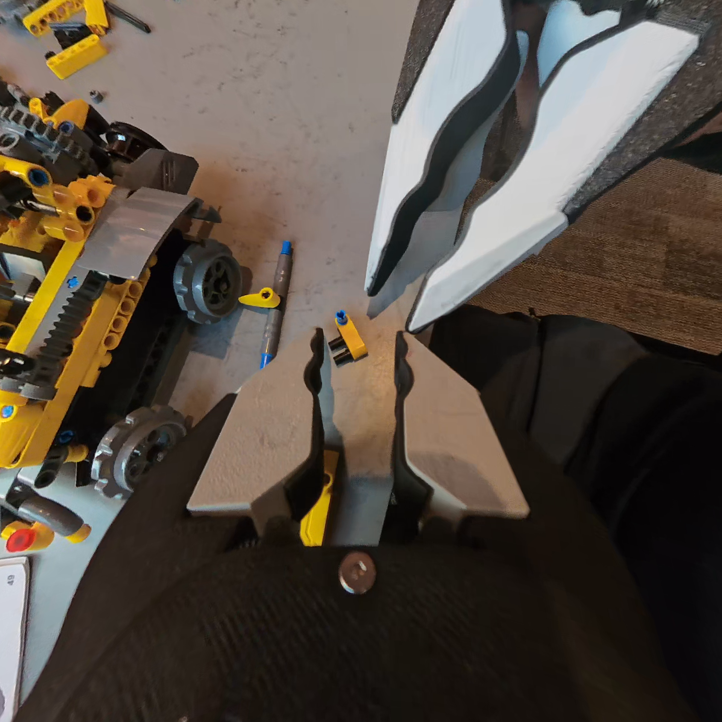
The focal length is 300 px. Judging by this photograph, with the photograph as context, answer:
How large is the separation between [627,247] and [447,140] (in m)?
1.083

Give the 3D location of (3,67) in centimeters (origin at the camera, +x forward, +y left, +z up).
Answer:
(22.1, 26.1, 21.4)

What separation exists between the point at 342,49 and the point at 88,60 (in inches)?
7.11

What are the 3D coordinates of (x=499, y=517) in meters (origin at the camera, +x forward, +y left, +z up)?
(0.062, -0.028, -0.032)

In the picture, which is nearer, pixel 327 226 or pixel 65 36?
pixel 327 226

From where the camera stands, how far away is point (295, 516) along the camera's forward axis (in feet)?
0.241

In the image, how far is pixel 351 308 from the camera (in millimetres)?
161

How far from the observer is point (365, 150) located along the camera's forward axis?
18.3cm

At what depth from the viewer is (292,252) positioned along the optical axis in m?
0.170

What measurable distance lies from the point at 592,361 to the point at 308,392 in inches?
9.89

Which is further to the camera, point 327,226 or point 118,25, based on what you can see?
point 118,25

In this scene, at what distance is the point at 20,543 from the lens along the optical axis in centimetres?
11.5

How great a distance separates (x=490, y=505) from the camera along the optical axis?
0.209ft

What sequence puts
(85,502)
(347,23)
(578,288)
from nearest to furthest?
(85,502) < (347,23) < (578,288)

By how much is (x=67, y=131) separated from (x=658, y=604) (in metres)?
0.328

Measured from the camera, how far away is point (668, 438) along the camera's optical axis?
18.7 cm

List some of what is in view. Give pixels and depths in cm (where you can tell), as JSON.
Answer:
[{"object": "grey tabletop", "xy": [273, 117], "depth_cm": 19.4}, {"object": "yellow beam", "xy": [318, 504]}, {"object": "small yellow connector", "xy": [351, 339], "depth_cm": 14.9}]

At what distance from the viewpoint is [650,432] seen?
0.195 meters
